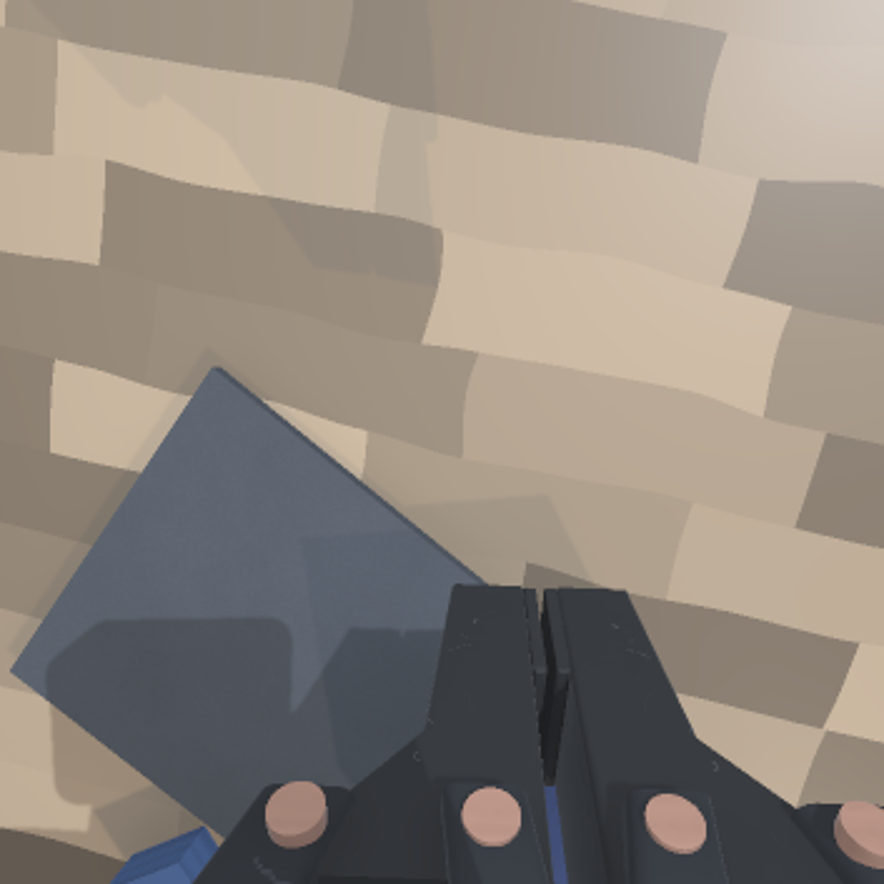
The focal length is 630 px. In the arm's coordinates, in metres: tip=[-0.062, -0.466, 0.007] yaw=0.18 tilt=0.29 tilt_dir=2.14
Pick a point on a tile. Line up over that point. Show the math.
Tile: at (246, 614)
Going straight down, the gripper lands at: (537, 532)
Gap right in the picture ~ -0.064 m
Gap up in the picture ~ -0.023 m
Picture right, in the arm's axes = (cos(yaw), sin(yaw)) = (cos(0.18), sin(0.18)) = (0.984, 0.179)
Picture up, in the arm's axes = (-sin(yaw), cos(yaw)) = (-0.179, 0.984)
Move = gap right * picture right + gap up * picture up = -0.064 * (0.984, 0.179) + (-0.023) * (-0.179, 0.984) = (-0.059, -0.034) m
New position = tip + move = (-0.062, -0.466) + (-0.059, -0.034) = (-0.121, -0.500) m
Distance to move = sqrt((-0.059)**2 + (-0.034)**2) = 0.068 m
Already lined up (within 0.02 m)? 0.068 >= 0.02, so no
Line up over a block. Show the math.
Block: at (159, 882)
Going straight down, the gripper lands at: (537, 532)
Gap right in the picture ~ -0.084 m
Gap up in the picture ~ -0.089 m
Picture right, in the arm's axes = (cos(yaw), sin(yaw)) = (cos(0.18), sin(0.18)) = (0.984, 0.179)
Picture up, in the arm's axes = (-sin(yaw), cos(yaw)) = (-0.179, 0.984)
Move = gap right * picture right + gap up * picture up = -0.084 * (0.984, 0.179) + (-0.089) * (-0.179, 0.984) = (-0.067, -0.103) m
New position = tip + move = (-0.062, -0.466) + (-0.067, -0.103) = (-0.129, -0.569) m
Distance to move = sqrt((-0.067)**2 + (-0.103)**2) = 0.123 m
Already lined up (within 0.02 m)? 0.123 >= 0.02, so no
